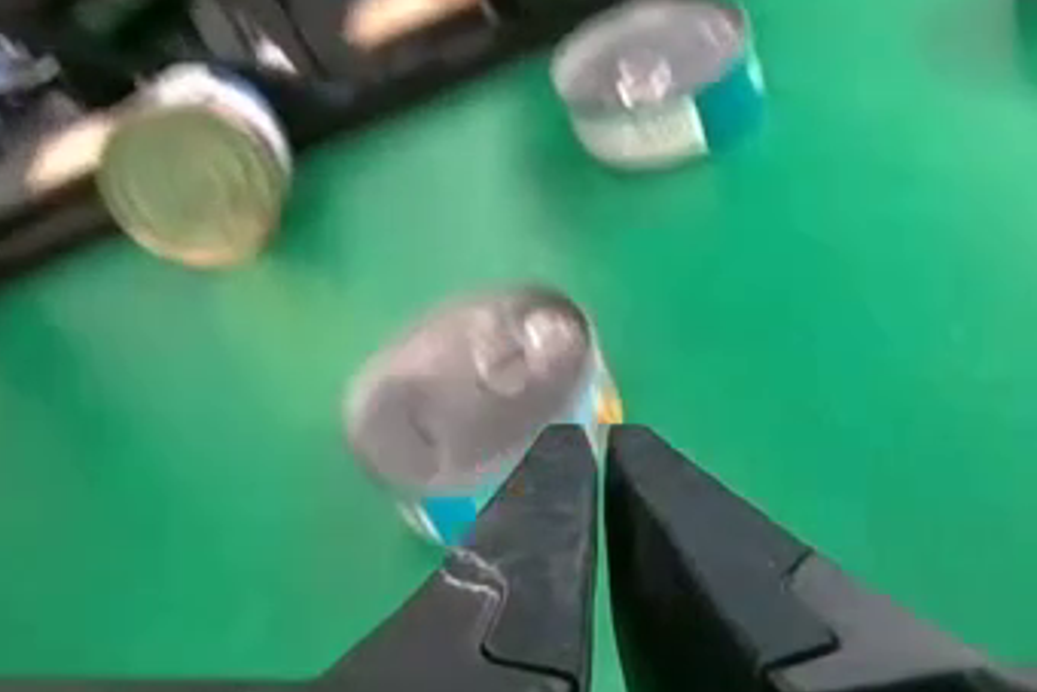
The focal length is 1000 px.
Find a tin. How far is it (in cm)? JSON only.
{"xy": [196, 166], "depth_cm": 45.2}
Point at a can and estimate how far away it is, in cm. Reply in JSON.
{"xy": [486, 376], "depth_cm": 30.9}
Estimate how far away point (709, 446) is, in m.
0.301
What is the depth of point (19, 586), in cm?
36.4
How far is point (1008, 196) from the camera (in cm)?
33.3
